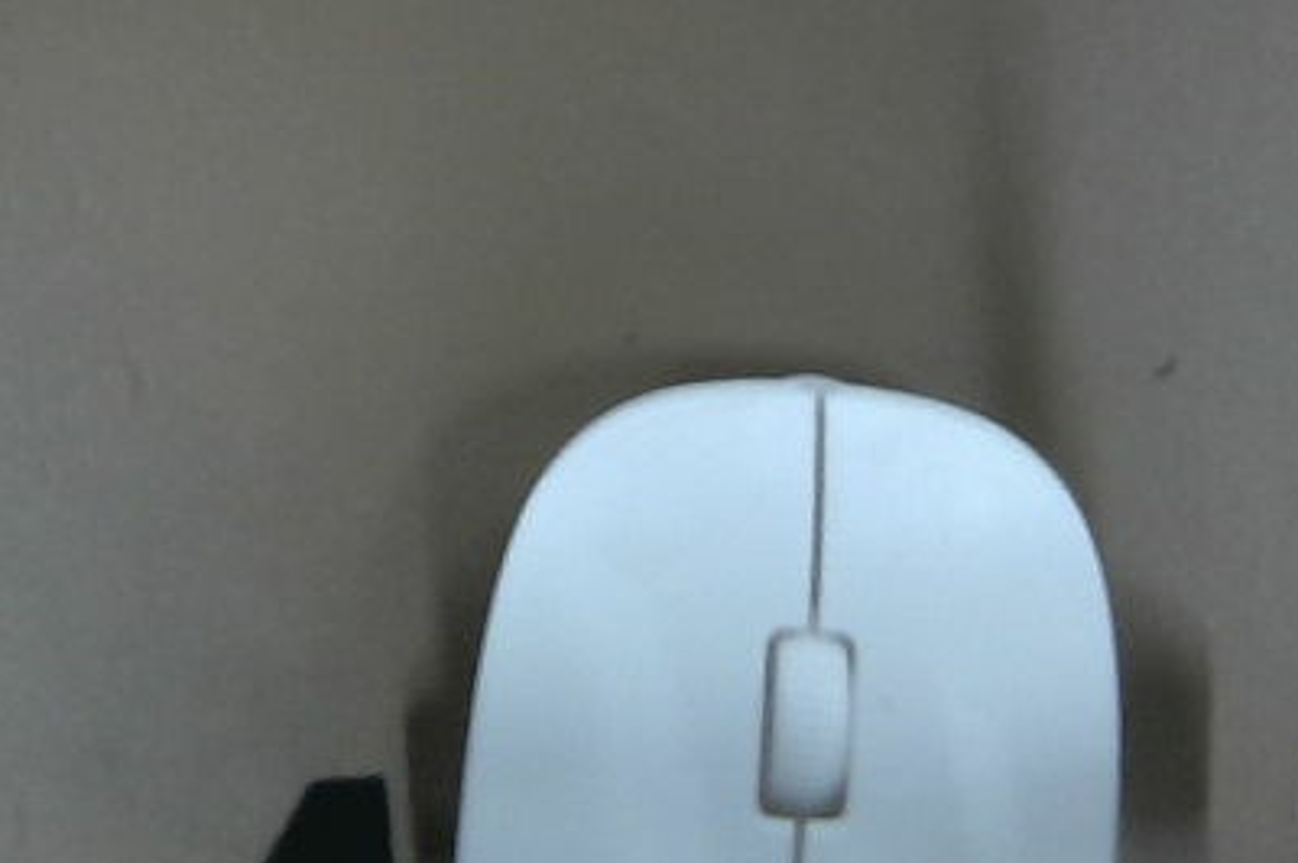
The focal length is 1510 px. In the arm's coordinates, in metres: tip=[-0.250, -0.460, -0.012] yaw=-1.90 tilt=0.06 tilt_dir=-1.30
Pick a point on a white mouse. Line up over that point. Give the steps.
White mouse: at (786, 751)
Where the gripper would land: (838, 802)
Error right in the picture ≈ -0.007 m
Error up in the picture ≈ 0.018 m
Picture right, in the arm's axes = (cos(yaw), sin(yaw)) = (cos(-1.90), sin(-1.90)) = (-0.323, -0.946)
Picture up, in the arm's axes = (-sin(yaw), cos(yaw)) = (0.946, -0.323)
Move = error right · picture right + error up · picture up = -0.007 · (-0.323, -0.946) + 0.018 · (0.946, -0.323) = (0.019, 0.001) m
Goal = tip + move = (-0.250, -0.460) + (0.019, 0.001) = (-0.231, -0.459) m
Distance to move = √(0.019² + 0.001²) = 0.019 m
Already lined up (within 0.02 m)? 0.019 < 0.02, so yes
